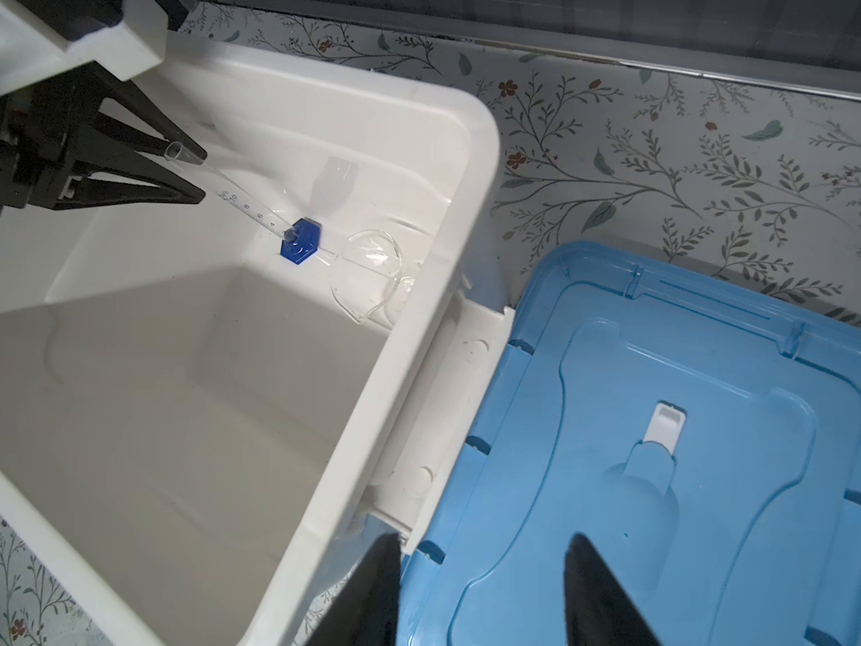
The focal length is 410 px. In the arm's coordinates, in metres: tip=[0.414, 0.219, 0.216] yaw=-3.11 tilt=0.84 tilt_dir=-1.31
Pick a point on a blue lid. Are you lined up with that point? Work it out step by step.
Blue lid: at (677, 440)
Where the gripper would land, going straight down: (551, 505)
Offset right in the image ≈ 0.084 m
Offset up in the image ≈ 0.036 m
Image right, in the arm's axes = (cos(yaw), sin(yaw)) = (cos(-3.11), sin(-3.11)) = (-1.000, -0.032)
Image up, in the arm's axes = (-sin(yaw), cos(yaw)) = (0.032, -1.000)
Move = offset right * image right + offset up * image up = 0.084 * (-1.000, -0.032) + 0.036 * (0.032, -1.000) = (-0.083, -0.039) m
Goal = tip + move = (0.414, 0.219) + (-0.083, -0.039) = (0.331, 0.180) m
Distance to move = sqrt((-0.083)^2 + (-0.039)^2) = 0.092 m
Lined up (within 0.02 m)? 0.092 >= 0.02, so no
